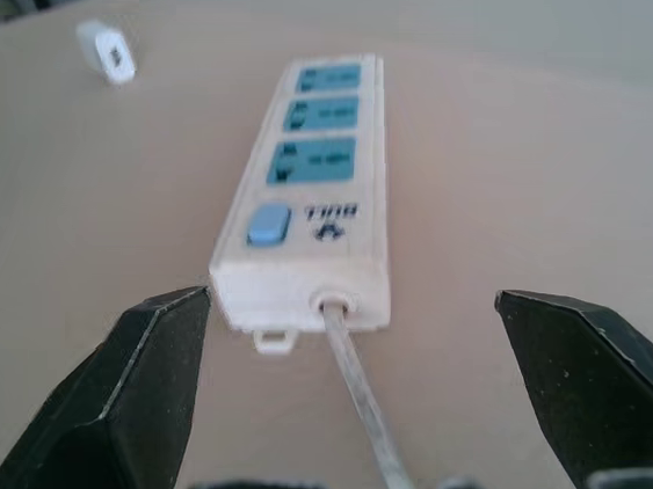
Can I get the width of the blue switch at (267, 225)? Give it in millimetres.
Somewhere near 14mm.
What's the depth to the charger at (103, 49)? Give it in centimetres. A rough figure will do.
Approximately 35cm.
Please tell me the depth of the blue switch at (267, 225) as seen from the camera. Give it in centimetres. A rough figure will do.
Close to 16cm.
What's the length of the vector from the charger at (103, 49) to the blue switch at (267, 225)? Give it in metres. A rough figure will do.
approx 0.28m
